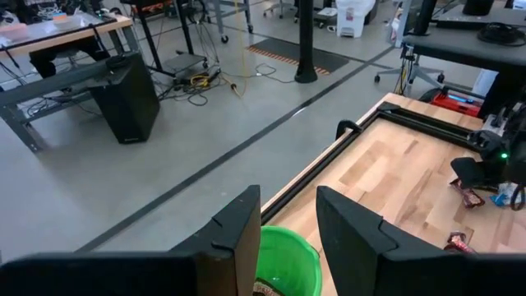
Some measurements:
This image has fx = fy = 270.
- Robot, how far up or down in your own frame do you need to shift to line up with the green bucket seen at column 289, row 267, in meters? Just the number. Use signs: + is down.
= 0.318
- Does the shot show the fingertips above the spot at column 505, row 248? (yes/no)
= yes
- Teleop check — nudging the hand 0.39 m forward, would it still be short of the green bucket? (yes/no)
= no
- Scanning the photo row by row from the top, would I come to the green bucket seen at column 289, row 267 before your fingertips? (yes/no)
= no
